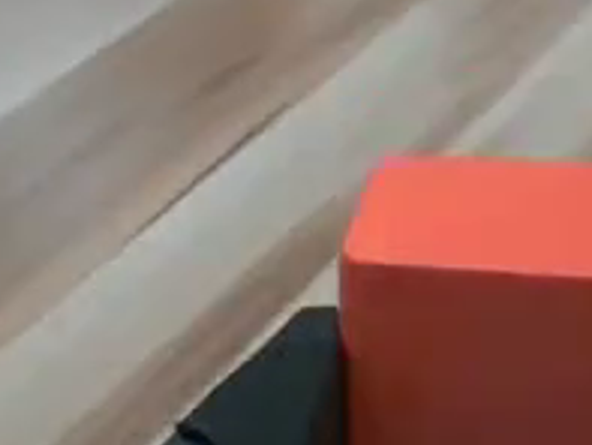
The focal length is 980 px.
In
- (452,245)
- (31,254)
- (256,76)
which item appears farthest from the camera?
(256,76)

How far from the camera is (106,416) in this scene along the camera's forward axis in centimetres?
25.4

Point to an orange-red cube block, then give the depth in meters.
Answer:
[497, 347], 0.092 meters

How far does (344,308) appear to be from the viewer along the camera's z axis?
0.310 feet

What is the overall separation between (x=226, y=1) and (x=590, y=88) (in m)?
0.158

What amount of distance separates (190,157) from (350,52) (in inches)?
2.59

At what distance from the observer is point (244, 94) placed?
28.1cm

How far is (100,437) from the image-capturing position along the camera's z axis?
0.253 m

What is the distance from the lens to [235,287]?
276 millimetres

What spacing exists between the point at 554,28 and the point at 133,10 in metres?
0.168

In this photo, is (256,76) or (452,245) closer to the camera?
(452,245)

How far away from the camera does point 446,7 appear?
1.067 ft

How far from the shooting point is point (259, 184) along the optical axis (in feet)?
0.924

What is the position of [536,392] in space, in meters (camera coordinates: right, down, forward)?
(0.023, 0.016, 0.092)

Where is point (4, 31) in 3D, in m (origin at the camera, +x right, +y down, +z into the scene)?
(-0.071, -0.047, 0.244)

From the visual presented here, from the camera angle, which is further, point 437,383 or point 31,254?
point 31,254

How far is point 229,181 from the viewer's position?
27.6 centimetres

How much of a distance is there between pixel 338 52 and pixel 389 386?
21.5cm
